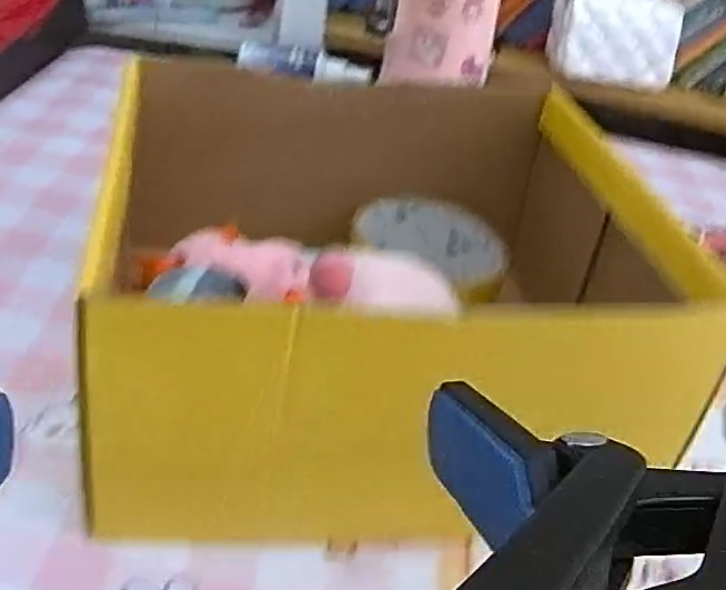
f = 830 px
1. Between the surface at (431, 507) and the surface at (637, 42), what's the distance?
They're about 22.1 in apart.
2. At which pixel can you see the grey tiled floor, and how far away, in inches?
I can't spot any grey tiled floor.
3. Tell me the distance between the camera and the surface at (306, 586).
Roughly 11.9 in.
